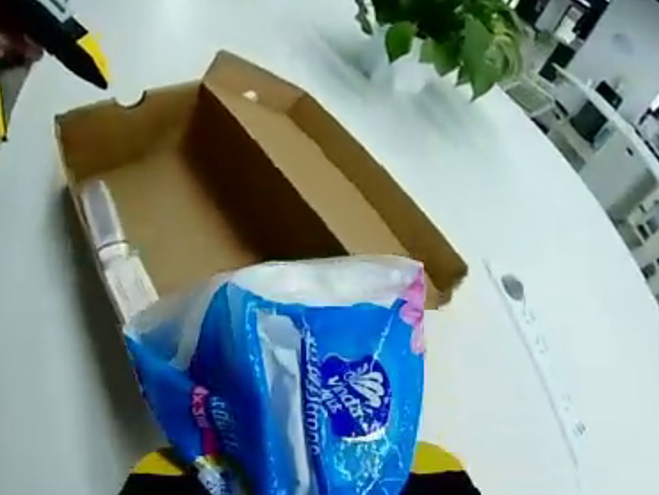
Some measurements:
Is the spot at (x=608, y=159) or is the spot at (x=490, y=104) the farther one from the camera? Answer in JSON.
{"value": "spot at (x=608, y=159)"}
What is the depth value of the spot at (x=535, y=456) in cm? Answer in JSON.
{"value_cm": 30.7}
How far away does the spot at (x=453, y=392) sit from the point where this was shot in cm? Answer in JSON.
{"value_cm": 32.3}
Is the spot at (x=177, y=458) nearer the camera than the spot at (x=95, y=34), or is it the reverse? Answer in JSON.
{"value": "spot at (x=177, y=458)"}
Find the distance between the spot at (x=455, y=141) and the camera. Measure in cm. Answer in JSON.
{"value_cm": 62.7}
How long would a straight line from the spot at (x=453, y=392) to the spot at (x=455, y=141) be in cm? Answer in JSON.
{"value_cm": 45.7}
